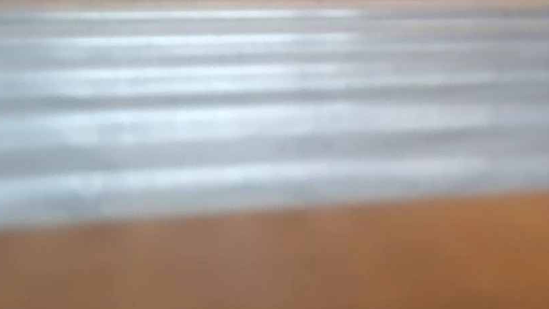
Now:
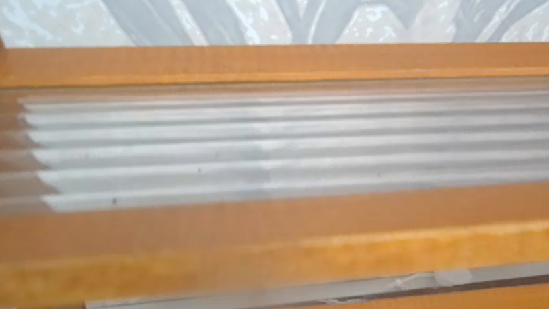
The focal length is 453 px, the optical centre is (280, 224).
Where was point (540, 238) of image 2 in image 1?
moved
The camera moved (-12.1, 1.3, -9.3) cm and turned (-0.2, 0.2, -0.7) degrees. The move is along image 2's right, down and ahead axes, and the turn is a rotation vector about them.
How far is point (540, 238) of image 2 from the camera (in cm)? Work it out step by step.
In image 1: it moved, so can't triangulate
Estimated depth ~ 9.4 cm
